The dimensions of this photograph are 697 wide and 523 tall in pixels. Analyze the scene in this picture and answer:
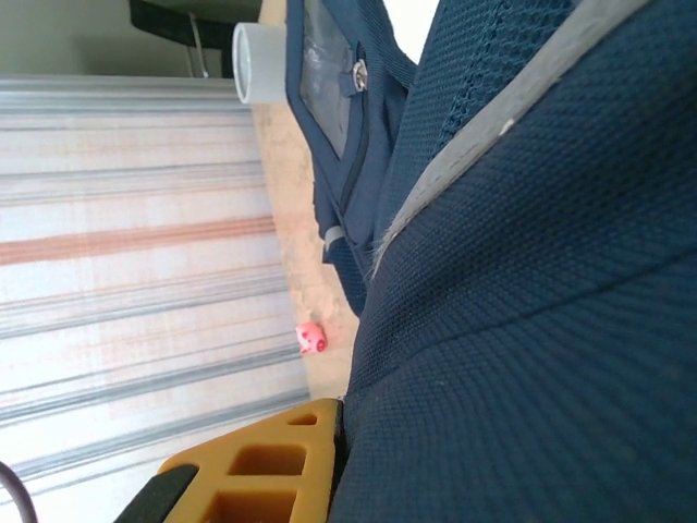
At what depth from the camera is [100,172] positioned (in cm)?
67.8

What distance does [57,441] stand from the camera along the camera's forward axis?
58.3 centimetres

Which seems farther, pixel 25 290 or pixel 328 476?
pixel 25 290

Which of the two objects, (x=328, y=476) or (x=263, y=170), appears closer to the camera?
(x=328, y=476)

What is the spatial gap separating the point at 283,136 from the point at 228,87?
0.863 ft

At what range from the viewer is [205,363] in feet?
2.20

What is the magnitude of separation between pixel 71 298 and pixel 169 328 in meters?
0.15

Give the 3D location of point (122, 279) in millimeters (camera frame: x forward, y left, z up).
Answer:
(656, 353, -29)

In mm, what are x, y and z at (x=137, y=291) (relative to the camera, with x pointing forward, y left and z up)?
(660, 331, -48)

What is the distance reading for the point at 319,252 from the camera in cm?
51.4

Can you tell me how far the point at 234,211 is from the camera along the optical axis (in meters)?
0.74

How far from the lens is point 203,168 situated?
738 millimetres

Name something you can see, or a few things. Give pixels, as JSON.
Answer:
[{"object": "blue fabric", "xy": [523, 349]}]

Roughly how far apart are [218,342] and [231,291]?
0.281ft

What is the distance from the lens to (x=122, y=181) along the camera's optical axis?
2.255 feet

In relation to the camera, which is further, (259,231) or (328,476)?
(259,231)

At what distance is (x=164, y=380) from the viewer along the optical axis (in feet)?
2.12

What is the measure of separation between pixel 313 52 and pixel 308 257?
31.1 cm
